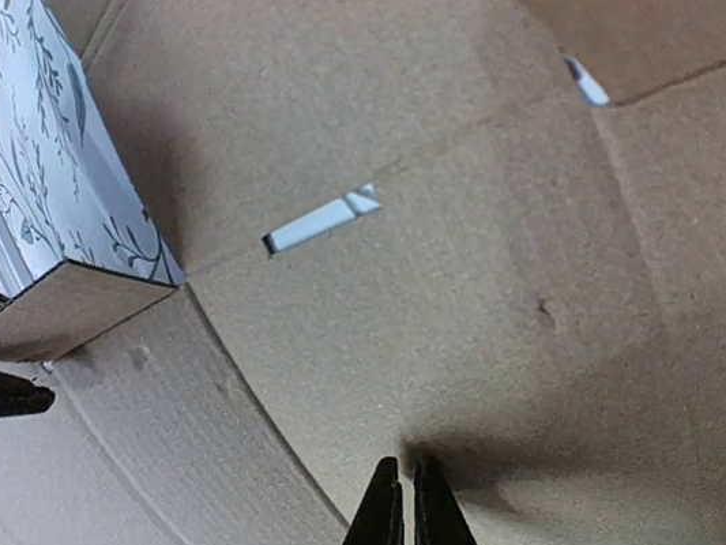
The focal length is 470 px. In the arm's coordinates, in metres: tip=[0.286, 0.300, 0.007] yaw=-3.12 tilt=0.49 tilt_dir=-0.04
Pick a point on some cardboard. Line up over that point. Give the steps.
Cardboard: at (580, 307)
Where the gripper would land: (414, 466)
Error right in the image ≈ 0.028 m
Error up in the image ≈ 0.049 m
Image right, in the arm's axes = (cos(yaw), sin(yaw)) = (cos(-3.12), sin(-3.12)) = (-1.000, -0.022)
Image up, in the arm's axes = (-sin(yaw), cos(yaw)) = (0.022, -1.000)
Move = error right × image right + error up × image up = 0.028 × (-1.000, -0.022) + 0.049 × (0.022, -1.000) = (-0.027, -0.050) m
Target = tip + move = (0.286, 0.300) + (-0.027, -0.050) = (0.259, 0.250) m
Length of the move = √((-0.027)² + (-0.050)²) = 0.057 m
Lined up already (within 0.02 m)? 0.057 ≥ 0.02, so no
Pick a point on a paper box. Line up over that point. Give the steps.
Paper box: at (75, 248)
Where the gripper would land: (414, 466)
Error right in the image ≈ -0.153 m
Error up in the image ≈ 0.022 m
Image right, in the arm's axes = (cos(yaw), sin(yaw)) = (cos(-3.12), sin(-3.12)) = (-1.000, -0.022)
Image up, in the arm's axes = (-sin(yaw), cos(yaw)) = (0.022, -1.000)
Move = error right × image right + error up × image up = -0.153 × (-1.000, -0.022) + 0.022 × (0.022, -1.000) = (0.153, -0.019) m
Target = tip + move = (0.286, 0.300) + (0.153, -0.019) = (0.439, 0.281) m
Length of the move = √(0.153² + (-0.019)²) = 0.154 m
Lined up already (within 0.02 m)? 0.154 ≥ 0.02, so no
